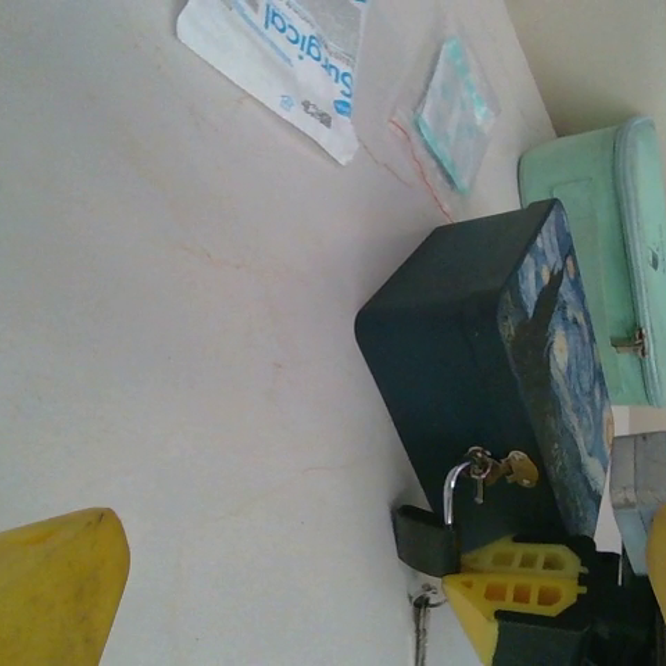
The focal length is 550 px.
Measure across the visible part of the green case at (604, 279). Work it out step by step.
Real span: about 24.1 cm
Endpoints: (585, 133), (621, 404)
Span in pixels = sqrt((621 - 585)^2 + (404 - 133)^2) = 273 px
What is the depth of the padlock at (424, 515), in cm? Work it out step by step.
Real span: about 2.9 cm
Endpoints: (393, 512), (452, 519)
Span in pixels = sqrt((452 - 393)^2 + (519 - 512)^2) = 59 px
Depth = focal length * real span / span in pixels = 550 * 2.9 / 59 = 27.0 cm
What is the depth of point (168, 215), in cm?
17.9
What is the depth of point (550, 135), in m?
0.571
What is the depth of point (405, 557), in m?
0.268
